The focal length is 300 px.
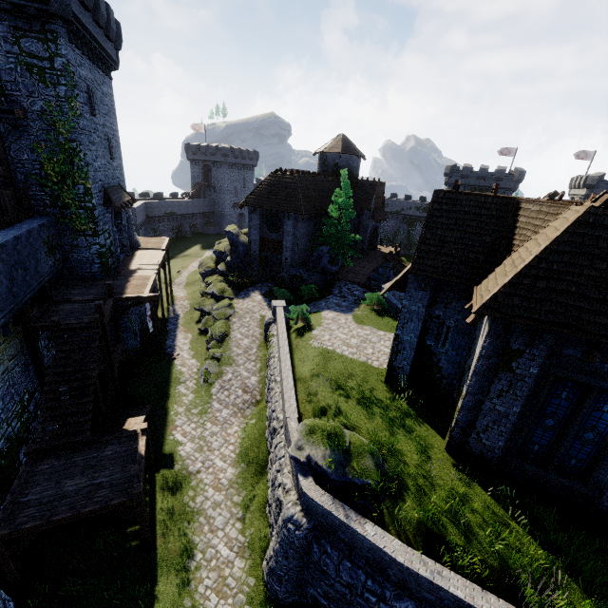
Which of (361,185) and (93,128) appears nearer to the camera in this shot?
(93,128)

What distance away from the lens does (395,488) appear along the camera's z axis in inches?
396

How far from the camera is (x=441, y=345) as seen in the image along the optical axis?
43.9 ft

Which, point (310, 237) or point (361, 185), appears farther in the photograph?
point (361, 185)

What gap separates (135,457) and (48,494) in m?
2.64

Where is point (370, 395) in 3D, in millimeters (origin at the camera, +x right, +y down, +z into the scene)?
(3133, 4288, 14219)

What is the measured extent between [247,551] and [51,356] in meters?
11.8

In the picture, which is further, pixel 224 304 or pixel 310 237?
pixel 310 237

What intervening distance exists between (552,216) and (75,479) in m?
19.2

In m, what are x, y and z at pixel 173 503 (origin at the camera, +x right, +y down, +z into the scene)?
(-5.77, 8.83, 13.43)

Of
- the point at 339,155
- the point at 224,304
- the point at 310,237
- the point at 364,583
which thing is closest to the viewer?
the point at 364,583

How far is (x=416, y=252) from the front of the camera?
41.4 ft

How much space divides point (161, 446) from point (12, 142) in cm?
1845

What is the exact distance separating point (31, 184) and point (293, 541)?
74.3 feet

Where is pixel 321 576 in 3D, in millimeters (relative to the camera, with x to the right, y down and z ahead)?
(536, 8296, 9266)

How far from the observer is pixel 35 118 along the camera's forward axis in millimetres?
16578

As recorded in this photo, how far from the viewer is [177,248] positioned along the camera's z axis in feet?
177

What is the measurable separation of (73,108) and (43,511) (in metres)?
19.5

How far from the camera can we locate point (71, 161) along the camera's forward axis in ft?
58.3

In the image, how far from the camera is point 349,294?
26.4 meters

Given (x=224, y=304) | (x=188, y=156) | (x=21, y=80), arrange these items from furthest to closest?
(x=188, y=156)
(x=224, y=304)
(x=21, y=80)

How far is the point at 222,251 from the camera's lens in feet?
108

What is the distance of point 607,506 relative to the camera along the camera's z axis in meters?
9.36
